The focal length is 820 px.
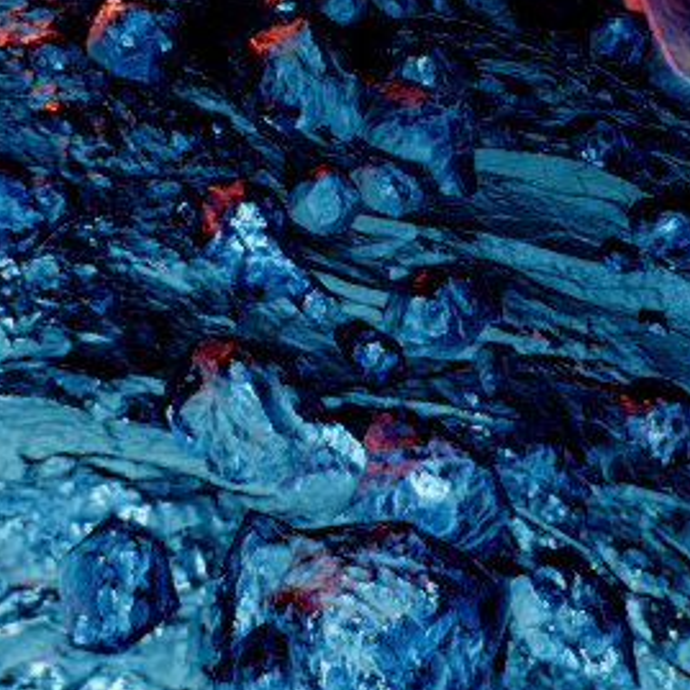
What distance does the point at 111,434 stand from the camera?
1425 millimetres

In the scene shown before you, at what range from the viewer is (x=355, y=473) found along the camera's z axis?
1.49m

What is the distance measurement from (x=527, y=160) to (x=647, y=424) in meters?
0.84

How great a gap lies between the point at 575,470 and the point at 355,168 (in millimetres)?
873

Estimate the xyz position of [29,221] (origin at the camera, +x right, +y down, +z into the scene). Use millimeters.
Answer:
(-581, -235, 1503)

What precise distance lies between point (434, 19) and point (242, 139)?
100 centimetres

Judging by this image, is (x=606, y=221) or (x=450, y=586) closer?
(x=450, y=586)

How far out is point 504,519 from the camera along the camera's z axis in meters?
1.53

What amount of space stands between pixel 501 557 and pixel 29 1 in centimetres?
163

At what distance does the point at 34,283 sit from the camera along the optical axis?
1.53m

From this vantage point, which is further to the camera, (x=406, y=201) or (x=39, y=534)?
(x=406, y=201)

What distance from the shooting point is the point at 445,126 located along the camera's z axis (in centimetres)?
203

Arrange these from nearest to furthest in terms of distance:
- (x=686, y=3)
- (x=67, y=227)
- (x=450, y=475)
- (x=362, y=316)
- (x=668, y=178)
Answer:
1. (x=450, y=475)
2. (x=67, y=227)
3. (x=362, y=316)
4. (x=668, y=178)
5. (x=686, y=3)

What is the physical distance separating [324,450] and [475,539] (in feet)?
0.99

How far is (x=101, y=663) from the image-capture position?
125 cm

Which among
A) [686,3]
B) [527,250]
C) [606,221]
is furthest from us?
[686,3]

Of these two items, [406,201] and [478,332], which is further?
[406,201]

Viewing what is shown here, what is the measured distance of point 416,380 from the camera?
5.54ft

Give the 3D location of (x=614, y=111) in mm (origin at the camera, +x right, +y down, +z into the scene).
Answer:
(844, -739, 2480)

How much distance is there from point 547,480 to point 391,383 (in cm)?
35

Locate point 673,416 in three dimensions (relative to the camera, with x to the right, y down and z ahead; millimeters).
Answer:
(684, 137, 1736)

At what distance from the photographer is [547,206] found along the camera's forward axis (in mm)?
2164

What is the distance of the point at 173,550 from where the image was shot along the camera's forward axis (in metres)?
1.36
